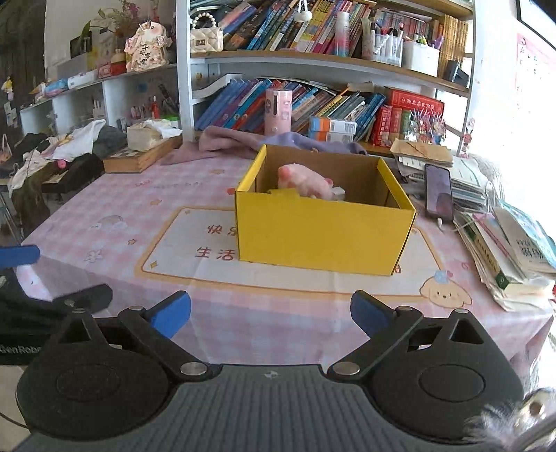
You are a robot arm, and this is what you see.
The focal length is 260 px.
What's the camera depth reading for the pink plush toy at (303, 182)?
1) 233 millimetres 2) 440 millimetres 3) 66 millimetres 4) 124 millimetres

2

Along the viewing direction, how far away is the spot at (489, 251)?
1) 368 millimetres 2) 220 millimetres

1

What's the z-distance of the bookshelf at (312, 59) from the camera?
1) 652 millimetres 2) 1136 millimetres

1

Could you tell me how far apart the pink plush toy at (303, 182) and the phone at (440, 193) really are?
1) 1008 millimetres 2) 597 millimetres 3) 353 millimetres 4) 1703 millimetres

3

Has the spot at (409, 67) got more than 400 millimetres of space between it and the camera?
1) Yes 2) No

1

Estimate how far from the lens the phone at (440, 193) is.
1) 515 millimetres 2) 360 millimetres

1

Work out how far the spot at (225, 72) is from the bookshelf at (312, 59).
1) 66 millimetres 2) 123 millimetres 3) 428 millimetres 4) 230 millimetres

3

